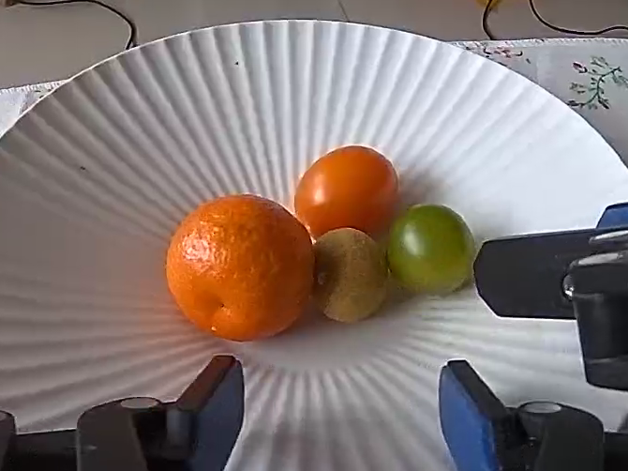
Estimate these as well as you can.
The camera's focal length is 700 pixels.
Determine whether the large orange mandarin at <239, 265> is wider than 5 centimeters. no
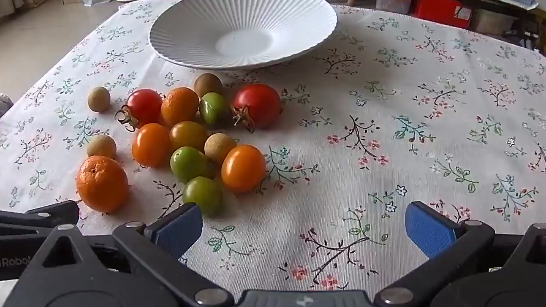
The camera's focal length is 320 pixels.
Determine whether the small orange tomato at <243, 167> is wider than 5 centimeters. no
